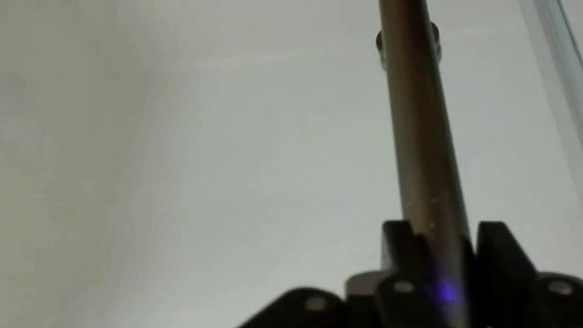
Q: In this picture, how far from the camera is the spot at pixel (x=265, y=320), in centimetres? Round it. Number only.
A: 11
Q: please estimate depth for the spot at pixel (x=467, y=270)
(in centimetres) Round it. Number only.
A: 16
Q: I want to know how far the spot at pixel (x=415, y=249) is from the camera. (in centimetres) Round it. Number only.
A: 15
Q: I'd like to know the distance between the spot at pixel (x=467, y=260) and the spot at pixel (x=265, y=320). (in centimetres) Round it. Number only.
A: 7
Q: how far the spot at pixel (x=303, y=300) from the spot at pixel (x=415, y=249)
(in centimetres) Round it. Number only.
A: 4
Q: How do the spot at pixel (x=303, y=300) and the spot at pixel (x=467, y=260) compare, which is closer to the camera?
A: spot at pixel (x=303, y=300)
